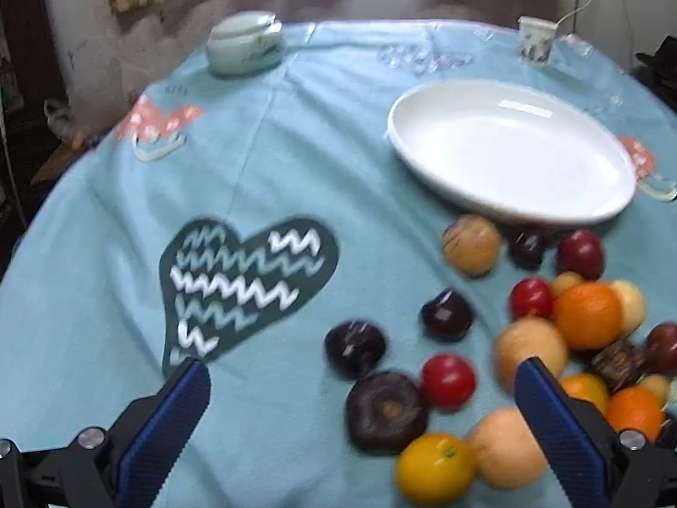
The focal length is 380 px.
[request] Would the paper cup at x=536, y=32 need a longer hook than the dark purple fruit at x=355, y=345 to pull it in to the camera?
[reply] yes
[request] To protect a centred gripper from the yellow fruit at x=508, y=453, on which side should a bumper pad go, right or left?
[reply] right
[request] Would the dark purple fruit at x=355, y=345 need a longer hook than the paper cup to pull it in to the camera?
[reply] no
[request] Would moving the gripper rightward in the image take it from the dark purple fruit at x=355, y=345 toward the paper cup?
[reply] yes
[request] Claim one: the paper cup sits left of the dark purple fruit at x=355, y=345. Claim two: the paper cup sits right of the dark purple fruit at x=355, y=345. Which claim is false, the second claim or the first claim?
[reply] the first claim
